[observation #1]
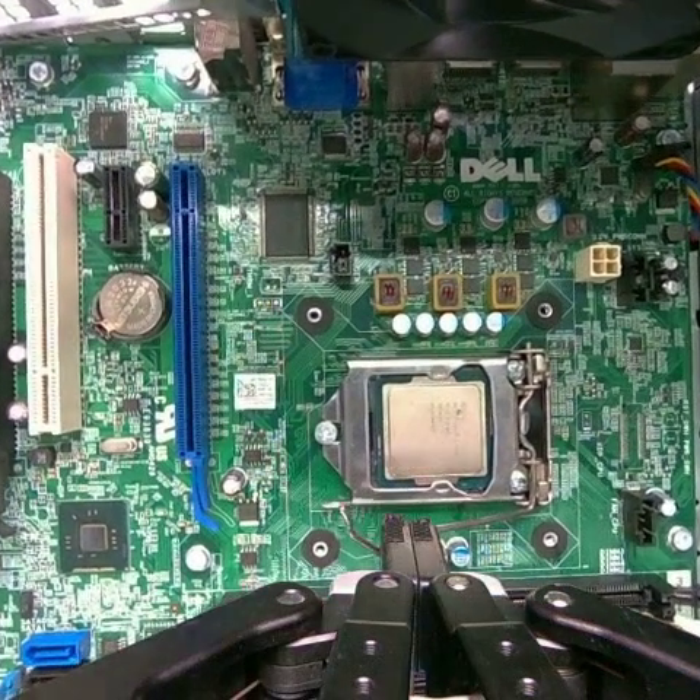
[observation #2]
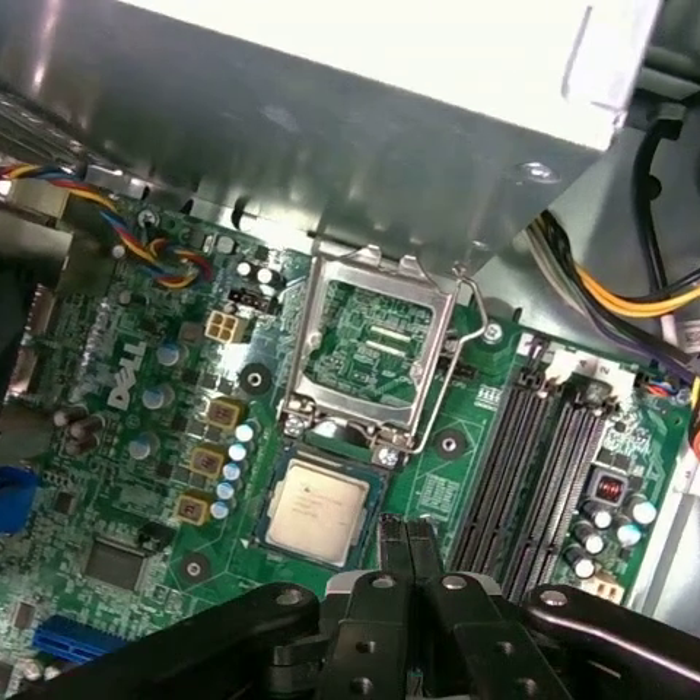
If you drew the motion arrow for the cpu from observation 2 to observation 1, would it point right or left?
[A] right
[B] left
A

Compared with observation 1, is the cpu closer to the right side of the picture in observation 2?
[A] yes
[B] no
B

